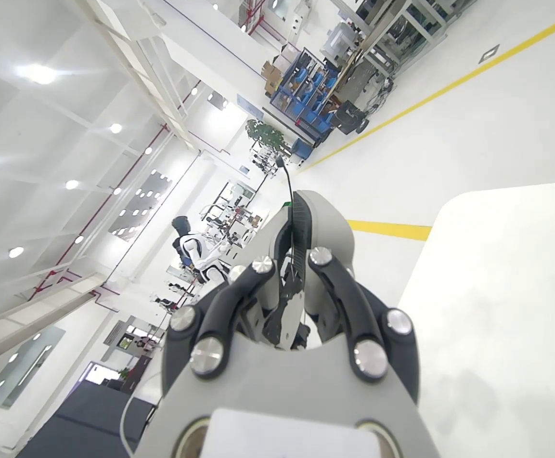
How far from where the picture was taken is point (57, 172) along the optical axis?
4.530 m

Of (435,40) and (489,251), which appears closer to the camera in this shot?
(489,251)

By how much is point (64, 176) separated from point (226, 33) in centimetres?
447.5

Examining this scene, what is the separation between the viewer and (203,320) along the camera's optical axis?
7.9 centimetres

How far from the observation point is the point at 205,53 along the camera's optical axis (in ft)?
12.875

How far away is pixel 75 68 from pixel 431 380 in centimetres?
601.1

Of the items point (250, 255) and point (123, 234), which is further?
point (123, 234)

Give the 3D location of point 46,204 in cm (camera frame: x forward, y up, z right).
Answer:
(472.9, 55.5, -473.5)

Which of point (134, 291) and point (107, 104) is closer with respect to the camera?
point (107, 104)

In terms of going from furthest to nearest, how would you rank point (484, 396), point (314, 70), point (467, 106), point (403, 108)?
point (314, 70)
point (403, 108)
point (467, 106)
point (484, 396)

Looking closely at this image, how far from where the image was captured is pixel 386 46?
297.8 cm

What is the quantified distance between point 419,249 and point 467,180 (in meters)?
0.498

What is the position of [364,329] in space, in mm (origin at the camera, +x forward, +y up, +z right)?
(67, -30, 26)

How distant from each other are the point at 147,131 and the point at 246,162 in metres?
3.006

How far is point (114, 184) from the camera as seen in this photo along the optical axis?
6276mm

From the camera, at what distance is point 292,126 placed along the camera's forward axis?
14.919 ft

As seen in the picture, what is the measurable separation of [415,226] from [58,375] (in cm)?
817.4

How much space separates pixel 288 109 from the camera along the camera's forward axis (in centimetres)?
428.8

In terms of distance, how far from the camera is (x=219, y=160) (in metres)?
6.979

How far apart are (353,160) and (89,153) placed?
5.721 meters

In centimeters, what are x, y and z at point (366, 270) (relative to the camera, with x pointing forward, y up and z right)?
(155.3, -29.2, 64.7)

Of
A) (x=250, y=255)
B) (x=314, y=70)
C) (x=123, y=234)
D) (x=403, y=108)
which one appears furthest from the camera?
(x=123, y=234)

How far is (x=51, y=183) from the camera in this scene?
14.927ft
